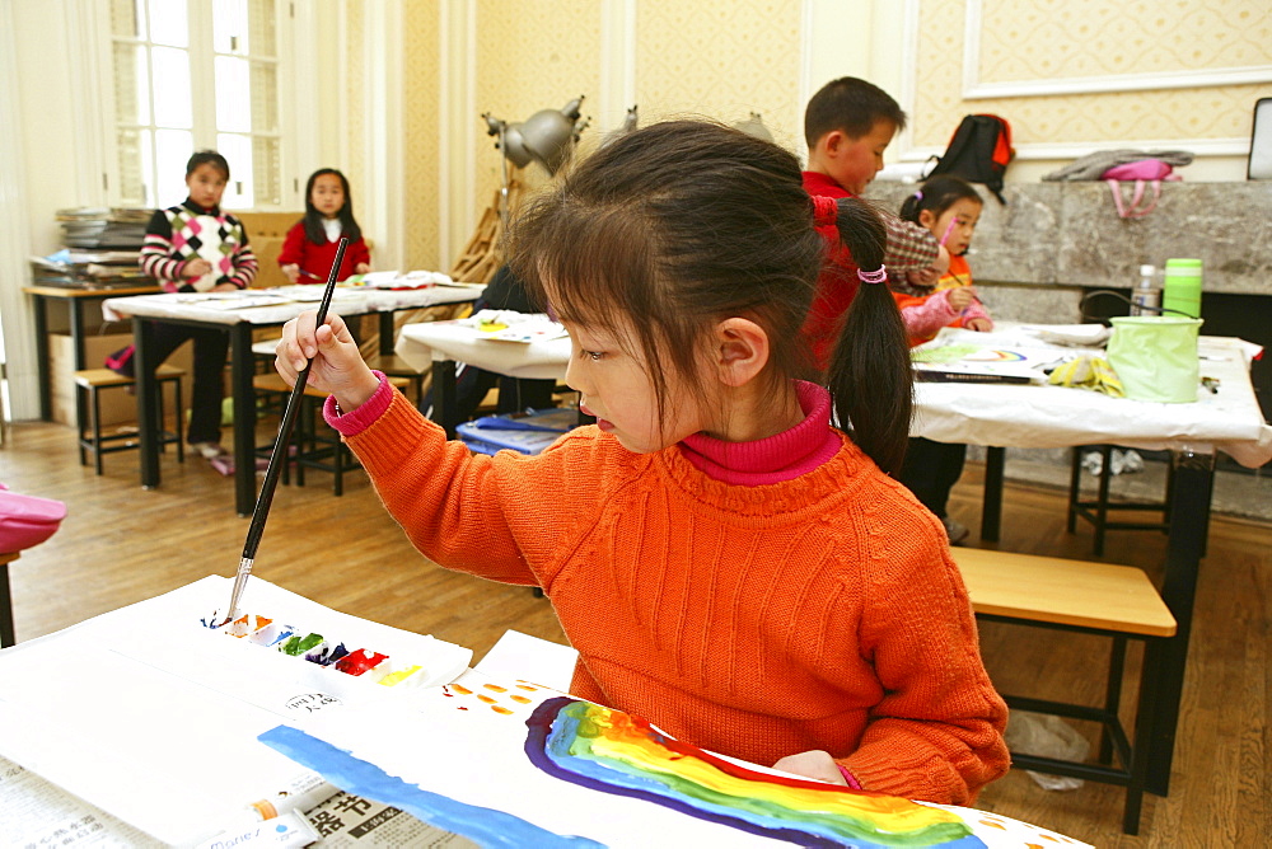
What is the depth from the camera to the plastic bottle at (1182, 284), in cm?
293.4
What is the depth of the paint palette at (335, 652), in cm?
80.7
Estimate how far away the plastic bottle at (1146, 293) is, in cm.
331.2
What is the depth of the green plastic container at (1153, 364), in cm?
190.4
